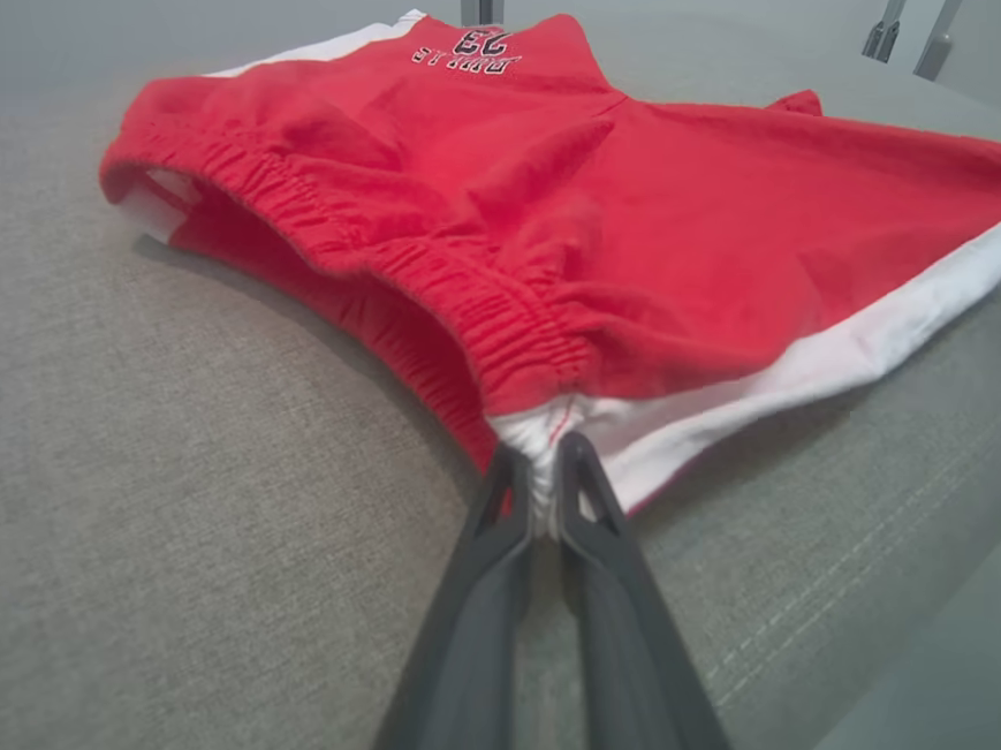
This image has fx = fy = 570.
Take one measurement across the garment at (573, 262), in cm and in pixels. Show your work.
Actual span: about 25.6 cm
Edge pixels: (119, 137), (907, 355)
Span in the image = sqrt((907 - 119)^2 + (355 - 137)^2) = 818 px
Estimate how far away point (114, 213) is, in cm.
19.6
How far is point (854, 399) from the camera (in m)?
0.196
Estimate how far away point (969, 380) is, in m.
0.212
